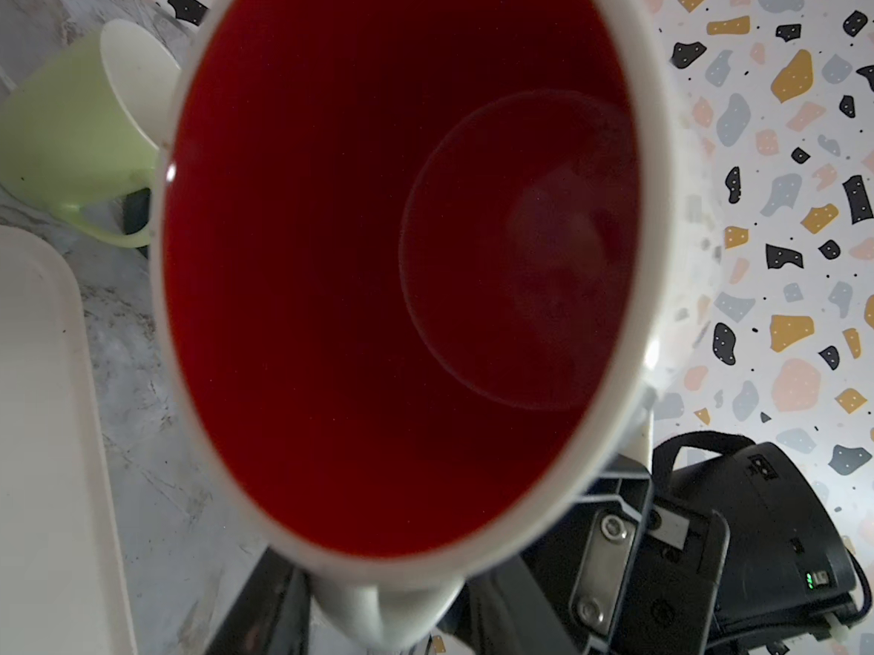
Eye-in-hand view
**Question:** Estimate the distance from the fingertips to the green mug.
[A] 267 millimeters [B] 553 millimeters [C] 129 millimeters [D] 62 millimeters
**Answer:** A

**Question:** Tell me how far the end effector's fingertips are from the handle seen at column 70, row 212.
[A] 1935 millimeters [B] 564 millimeters [C] 1045 millimeters [D] 305 millimeters
**Answer:** D

